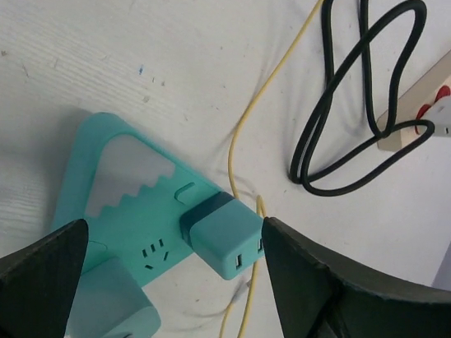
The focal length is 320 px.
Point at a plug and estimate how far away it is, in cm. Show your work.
Location: (221, 229)
Opposite edges: (197, 204), (254, 261)
Size in the image = sqrt((254 - 197)**2 + (261 - 204)**2) = 81 px
Actual size ~ 5.0 cm
Depth = focal length * actual size / size in the image = 320 * 5.0 / 81 = 19.8 cm
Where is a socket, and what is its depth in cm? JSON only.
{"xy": [422, 92], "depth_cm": 38.9}
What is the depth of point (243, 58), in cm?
25.1
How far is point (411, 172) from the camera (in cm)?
46.6
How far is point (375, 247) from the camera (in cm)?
46.3
